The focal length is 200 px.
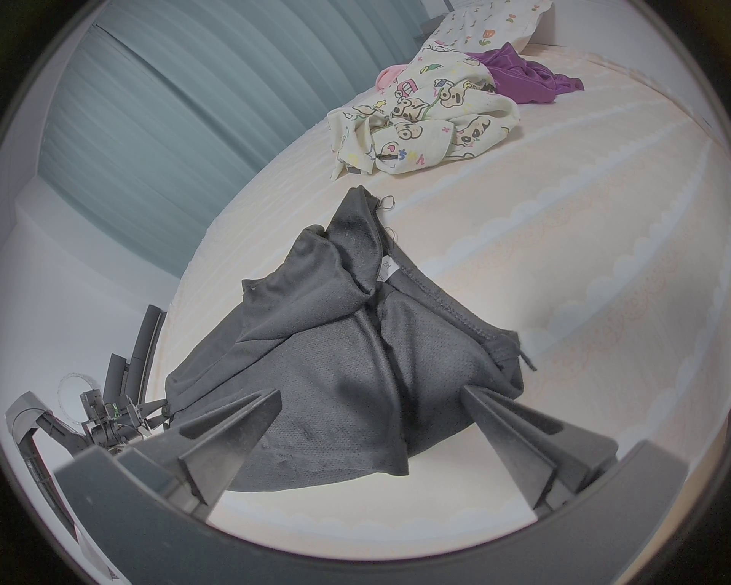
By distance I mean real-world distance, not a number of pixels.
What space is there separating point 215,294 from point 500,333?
0.489m

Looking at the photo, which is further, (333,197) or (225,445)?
(333,197)

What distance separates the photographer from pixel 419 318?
11.7 cm

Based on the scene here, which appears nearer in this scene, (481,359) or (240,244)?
(481,359)

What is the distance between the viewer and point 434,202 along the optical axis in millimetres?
162

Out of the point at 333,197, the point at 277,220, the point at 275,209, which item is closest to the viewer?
the point at 333,197

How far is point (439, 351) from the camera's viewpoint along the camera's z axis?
0.102m

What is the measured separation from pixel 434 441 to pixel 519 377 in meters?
0.055

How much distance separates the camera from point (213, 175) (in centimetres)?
115.3

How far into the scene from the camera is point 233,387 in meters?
0.178

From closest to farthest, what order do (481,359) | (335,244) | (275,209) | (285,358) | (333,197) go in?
(481,359), (285,358), (335,244), (333,197), (275,209)

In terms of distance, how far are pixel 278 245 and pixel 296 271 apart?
129 millimetres

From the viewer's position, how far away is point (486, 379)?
0.268 feet

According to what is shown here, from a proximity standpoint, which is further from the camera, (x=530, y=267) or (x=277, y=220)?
(x=277, y=220)

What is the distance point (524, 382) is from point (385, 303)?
0.095 meters

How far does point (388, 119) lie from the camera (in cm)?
20.8

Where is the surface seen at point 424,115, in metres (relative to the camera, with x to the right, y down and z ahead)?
(0.070, -0.211, 0.180)

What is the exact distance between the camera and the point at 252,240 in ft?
1.227

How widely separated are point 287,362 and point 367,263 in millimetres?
104

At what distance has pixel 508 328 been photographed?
94 millimetres

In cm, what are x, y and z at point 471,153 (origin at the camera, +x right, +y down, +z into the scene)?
(10.6, -13.9, 15.8)

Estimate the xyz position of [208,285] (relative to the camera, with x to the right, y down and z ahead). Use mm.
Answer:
(-414, -21, 440)

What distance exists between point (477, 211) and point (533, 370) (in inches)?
4.67
